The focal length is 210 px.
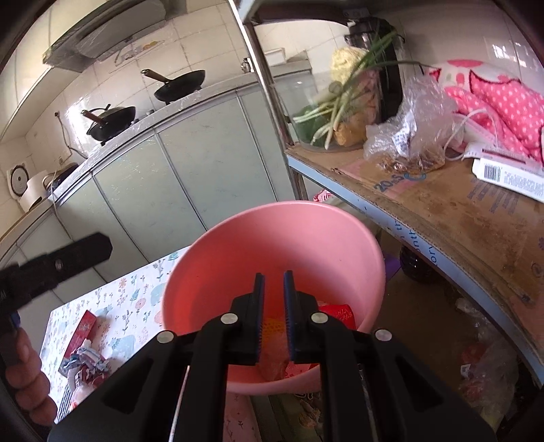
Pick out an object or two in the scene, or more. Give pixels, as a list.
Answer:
- red packet (82, 332)

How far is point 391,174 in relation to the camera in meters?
0.24

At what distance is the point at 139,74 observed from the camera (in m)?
0.93

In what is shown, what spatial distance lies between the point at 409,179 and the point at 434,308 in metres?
0.41

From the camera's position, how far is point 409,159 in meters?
0.21

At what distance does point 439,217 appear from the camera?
0.515 feet

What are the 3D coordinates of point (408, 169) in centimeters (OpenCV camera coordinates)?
(17.8, -7.2, 22.6)

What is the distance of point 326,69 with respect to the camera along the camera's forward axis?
2.308 feet

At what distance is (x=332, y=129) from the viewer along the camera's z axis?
1.101ft

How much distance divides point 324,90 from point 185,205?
2.722 feet

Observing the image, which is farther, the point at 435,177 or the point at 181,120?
the point at 181,120

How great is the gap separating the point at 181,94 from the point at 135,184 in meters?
0.53

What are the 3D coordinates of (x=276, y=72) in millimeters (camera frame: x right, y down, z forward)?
(17, -682, 762)

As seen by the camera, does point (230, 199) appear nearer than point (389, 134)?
No

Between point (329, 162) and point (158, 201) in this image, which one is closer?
point (329, 162)

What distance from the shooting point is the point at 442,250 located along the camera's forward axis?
0.467 ft

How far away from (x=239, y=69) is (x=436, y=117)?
143.3cm

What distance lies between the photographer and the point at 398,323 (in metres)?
0.41
